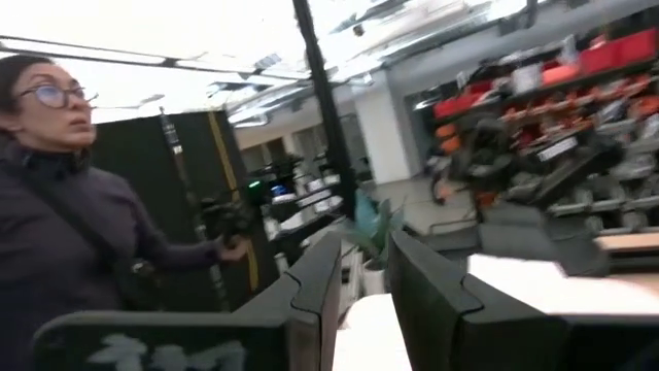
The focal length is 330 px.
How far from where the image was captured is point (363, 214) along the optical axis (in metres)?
0.773

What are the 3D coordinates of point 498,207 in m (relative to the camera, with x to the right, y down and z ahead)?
(0.233, 0.027, 0.459)

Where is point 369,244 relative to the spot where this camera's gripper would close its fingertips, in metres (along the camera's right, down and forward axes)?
(0.070, 0.101, 0.595)

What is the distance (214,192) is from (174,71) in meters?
1.544

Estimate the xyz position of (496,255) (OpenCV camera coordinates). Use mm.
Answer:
(168, 68, 336)

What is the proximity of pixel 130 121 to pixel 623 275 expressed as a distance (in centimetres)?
246.9

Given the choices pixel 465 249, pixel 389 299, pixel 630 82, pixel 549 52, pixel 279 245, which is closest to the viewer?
pixel 389 299

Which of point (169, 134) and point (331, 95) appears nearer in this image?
point (331, 95)

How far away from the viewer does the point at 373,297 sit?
36.0 cm

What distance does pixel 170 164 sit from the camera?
2.265 metres

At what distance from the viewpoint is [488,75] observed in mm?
4090

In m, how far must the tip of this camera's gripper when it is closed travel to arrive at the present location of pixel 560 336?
0.075

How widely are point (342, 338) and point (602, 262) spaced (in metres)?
0.270

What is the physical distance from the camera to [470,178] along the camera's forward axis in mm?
536

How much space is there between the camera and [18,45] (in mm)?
2221

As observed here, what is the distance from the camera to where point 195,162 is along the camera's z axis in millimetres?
2373

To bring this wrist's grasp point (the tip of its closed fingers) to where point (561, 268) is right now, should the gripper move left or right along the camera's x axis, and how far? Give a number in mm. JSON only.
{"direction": "right", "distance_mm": 222}

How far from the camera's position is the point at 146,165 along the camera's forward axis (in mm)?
2168

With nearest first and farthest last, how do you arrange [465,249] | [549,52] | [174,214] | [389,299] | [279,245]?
[389,299] → [465,249] → [279,245] → [174,214] → [549,52]

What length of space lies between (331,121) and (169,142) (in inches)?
73.21

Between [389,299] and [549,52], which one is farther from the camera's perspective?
[549,52]

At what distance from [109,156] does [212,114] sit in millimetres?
765

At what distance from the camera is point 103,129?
2039 millimetres

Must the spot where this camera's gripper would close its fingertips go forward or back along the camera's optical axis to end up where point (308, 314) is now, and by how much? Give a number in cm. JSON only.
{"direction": "back", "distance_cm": 5.3}

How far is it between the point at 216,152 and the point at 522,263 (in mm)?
2453

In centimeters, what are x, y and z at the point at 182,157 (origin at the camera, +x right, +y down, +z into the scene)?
(-104.1, -21.6, 232.4)

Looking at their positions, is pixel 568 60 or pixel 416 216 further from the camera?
pixel 416 216
